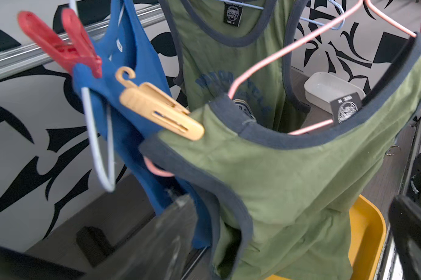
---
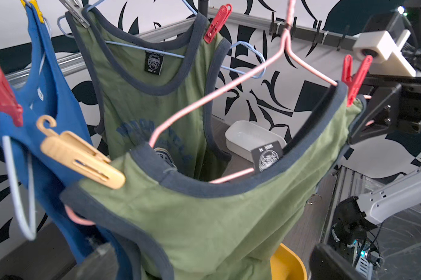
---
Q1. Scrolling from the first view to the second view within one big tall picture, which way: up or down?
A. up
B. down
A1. A

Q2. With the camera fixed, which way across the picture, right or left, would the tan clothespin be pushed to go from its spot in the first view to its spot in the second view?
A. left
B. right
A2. A

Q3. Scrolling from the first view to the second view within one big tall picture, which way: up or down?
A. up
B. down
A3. A

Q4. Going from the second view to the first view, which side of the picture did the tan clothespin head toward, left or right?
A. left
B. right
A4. B

